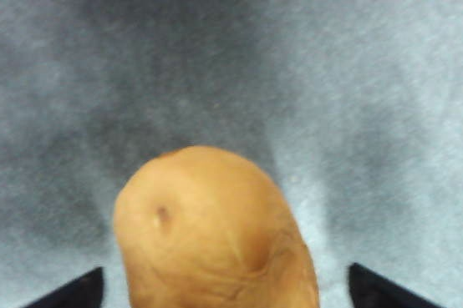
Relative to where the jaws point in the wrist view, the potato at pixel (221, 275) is 1.9 cm up.
